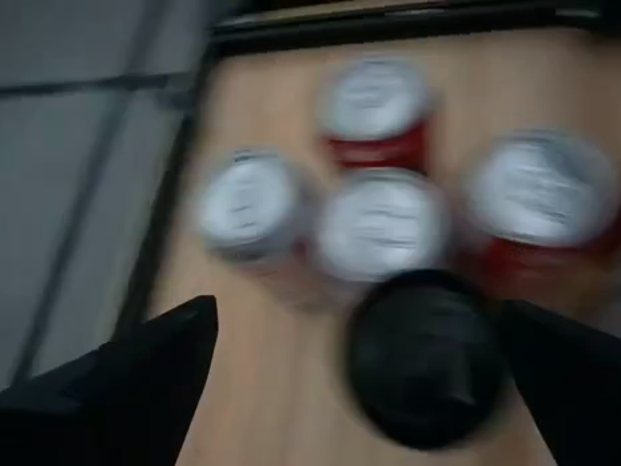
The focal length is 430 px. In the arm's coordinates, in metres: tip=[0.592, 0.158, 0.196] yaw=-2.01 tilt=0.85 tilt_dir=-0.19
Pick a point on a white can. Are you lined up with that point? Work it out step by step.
White can: pixel (381, 235)
Where the gripper would land, going straight down: (382, 345)
Gap right in the picture ~ -0.002 m
Gap up in the picture ~ 0.054 m
Picture right, in the arm's axes = (cos(yaw), sin(yaw)) = (cos(-2.01), sin(-2.01)) = (-0.425, -0.905)
Picture up, in the arm's axes = (-sin(yaw), cos(yaw)) = (0.905, -0.425)
Move = gap right * picture right + gap up * picture up = -0.002 * (-0.425, -0.905) + 0.054 * (0.905, -0.425) = (0.050, -0.021) m
New position = tip + move = (0.592, 0.158) + (0.050, -0.021) = (0.642, 0.137) m
Distance to move = sqrt(0.050**2 + (-0.021)**2) = 0.054 m
Lined up (within 0.02 m)? 0.054 >= 0.02, so no
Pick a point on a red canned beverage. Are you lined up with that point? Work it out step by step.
Red canned beverage: pixel (375, 99)
Where the gripper would land, going straight down: (382, 345)
Gap right in the picture ~ 0.001 m
Gap up in the picture ~ 0.125 m
Picture right, in the arm's axes = (cos(yaw), sin(yaw)) = (cos(-2.01), sin(-2.01)) = (-0.425, -0.905)
Picture up, in the arm's axes = (-sin(yaw), cos(yaw)) = (0.905, -0.425)
Move = gap right * picture right + gap up * picture up = 0.001 * (-0.425, -0.905) + 0.125 * (0.905, -0.425) = (0.113, -0.054) m
New position = tip + move = (0.592, 0.158) + (0.113, -0.054) = (0.705, 0.104) m
Distance to move = sqrt(0.113**2 + (-0.054)**2) = 0.125 m
Lined up (within 0.02 m)? 0.125 >= 0.02, so no
